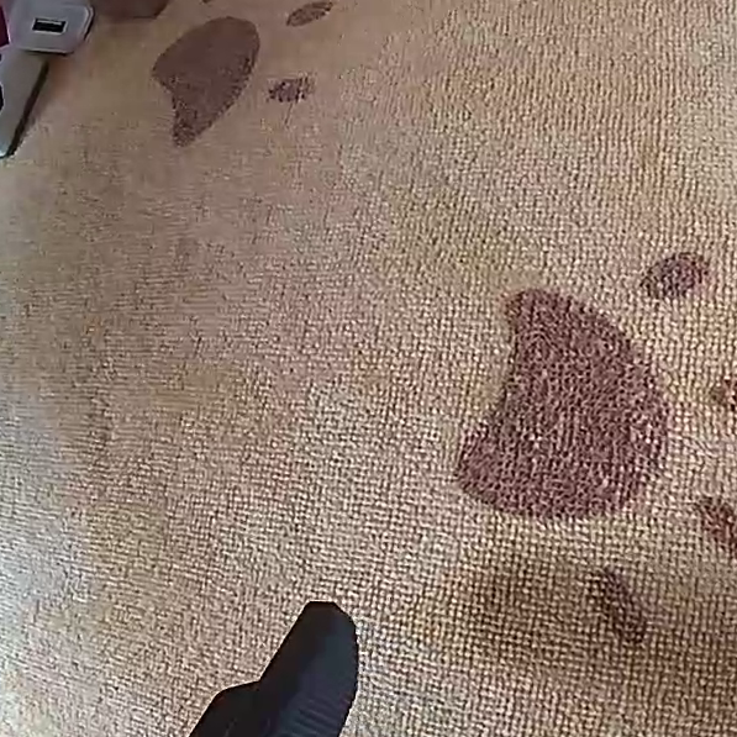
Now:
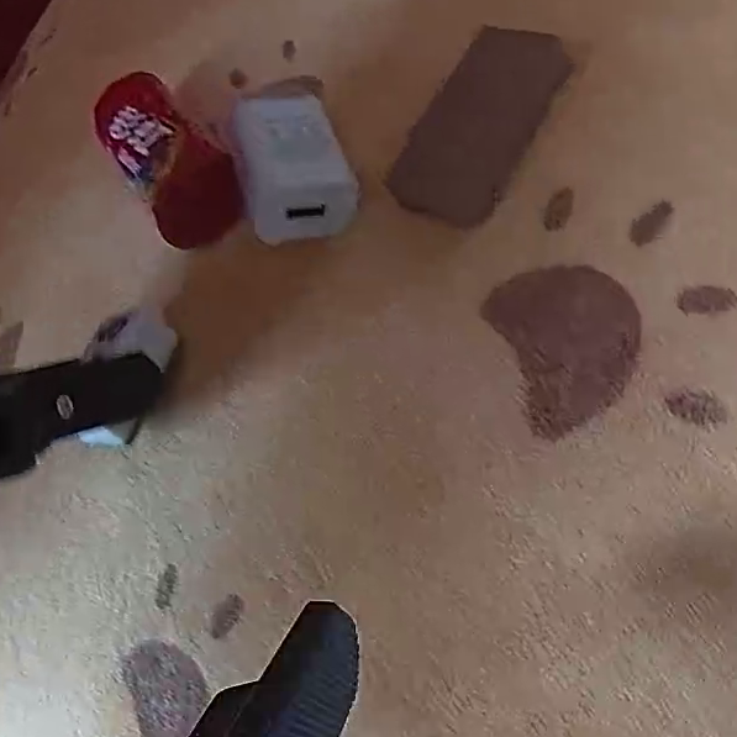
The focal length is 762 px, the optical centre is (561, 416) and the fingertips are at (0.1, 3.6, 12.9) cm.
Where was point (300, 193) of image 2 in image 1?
[47, 13]
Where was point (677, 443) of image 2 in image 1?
[274, 120]
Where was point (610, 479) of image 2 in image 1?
[223, 160]
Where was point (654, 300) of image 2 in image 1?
[270, 25]
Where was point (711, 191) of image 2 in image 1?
out of view
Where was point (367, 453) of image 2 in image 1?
[66, 199]
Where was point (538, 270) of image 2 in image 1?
[193, 30]
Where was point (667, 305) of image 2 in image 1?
[279, 25]
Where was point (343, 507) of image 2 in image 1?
[47, 247]
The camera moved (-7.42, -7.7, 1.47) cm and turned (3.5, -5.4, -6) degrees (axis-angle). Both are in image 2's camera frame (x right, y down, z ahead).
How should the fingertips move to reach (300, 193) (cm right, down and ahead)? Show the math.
In image 1: (47, 13)
Lens distortion: too large to triangulate
Depth by eye ~ 19.3 cm
Right of the camera ~ -7.1 cm
Down from the camera ~ -6.1 cm
From the fingertips = (right, down, depth) - fingertips = (-7.1, -6.1, 19.3) - (0.1, 3.6, 12.9) = (-7.2, -9.7, 6.4) cm
Between the fingers? no
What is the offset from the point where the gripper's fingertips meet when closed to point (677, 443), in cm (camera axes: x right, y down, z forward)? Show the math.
In image 1: (274, 120)
Lens distortion: too large to triangulate
Depth by eye ~ 16.9 cm
Right of the camera = (x - centre x) * depth / focal length = (677 - 561) * 16.9 / 762 = 2.6 cm
Down from the camera = (y - centre y) * depth / focal length = (443 - 416) * 16.9 / 762 = 0.6 cm
From the fingertips = (right, down, depth) - fingertips = (2.6, 0.6, 16.9) - (0.1, 3.6, 12.9) = (2.5, -3.0, 4.0) cm
Between the fingers? no
